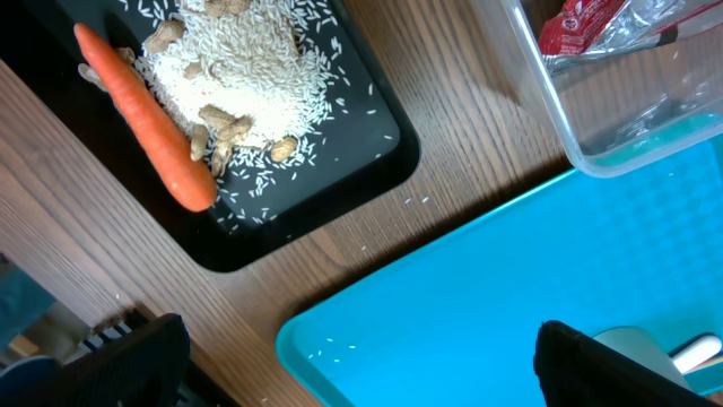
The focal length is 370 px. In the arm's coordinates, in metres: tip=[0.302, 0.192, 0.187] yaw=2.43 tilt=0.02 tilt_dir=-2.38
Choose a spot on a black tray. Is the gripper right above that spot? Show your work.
Black tray: pixel (365, 162)
Spot straight below the gripper: (361, 138)
Offset right in the image ≈ 0.003 m
Offset up in the image ≈ -0.019 m
Image right, in the arm's axes = (cos(yaw), sin(yaw)) = (cos(2.43), sin(2.43)) = (-0.757, 0.653)
Image up, in the arm's axes = (-sin(yaw), cos(yaw)) = (-0.653, -0.757)
Move = offset right × image right + offset up × image up = 0.003 × (-0.757, 0.653) + (-0.019) × (-0.653, -0.757) = (0.010, 0.016) m
Target = tip + move = (0.302, 0.192) + (0.010, 0.016) = (0.312, 0.208) m
Length of the move = √(0.010² + 0.016²) = 0.019 m
Lined up (within 0.02 m)? 0.019 < 0.02, so yes
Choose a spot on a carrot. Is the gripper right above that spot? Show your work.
Carrot: pixel (184, 174)
Spot straight below the gripper: (361, 138)
Offset right in the image ≈ -0.123 m
Offset up in the image ≈ -0.021 m
Image right, in the arm's axes = (cos(yaw), sin(yaw)) = (cos(2.43), sin(2.43)) = (-0.757, 0.653)
Image up, in the arm's axes = (-sin(yaw), cos(yaw)) = (-0.653, -0.757)
Move = offset right × image right + offset up × image up = -0.123 × (-0.757, 0.653) + (-0.021) × (-0.653, -0.757) = (0.107, -0.064) m
Target = tip + move = (0.302, 0.192) + (0.107, -0.064) = (0.409, 0.128) m
Length of the move = √(0.107² + (-0.064)²) = 0.125 m
Lined up (within 0.02 m)? 0.125 ≥ 0.02, so no
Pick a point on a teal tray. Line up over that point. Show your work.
Teal tray: pixel (593, 254)
Spot straight below the gripper: (361, 138)
Offset right in the image ≈ 0.199 m
Offset up in the image ≈ -0.098 m
Image right, in the arm's axes = (cos(yaw), sin(yaw)) = (cos(2.43), sin(2.43)) = (-0.757, 0.653)
Image up, in the arm's axes = (-sin(yaw), cos(yaw)) = (-0.653, -0.757)
Move = offset right × image right + offset up × image up = 0.199 × (-0.757, 0.653) + (-0.098) × (-0.653, -0.757) = (-0.087, 0.204) m
Target = tip + move = (0.302, 0.192) + (-0.087, 0.204) = (0.215, 0.396) m
Length of the move = √((-0.087)² + 0.204²) = 0.222 m
Lined up before moving (within 0.02 m)? 0.222 ≥ 0.02, so no
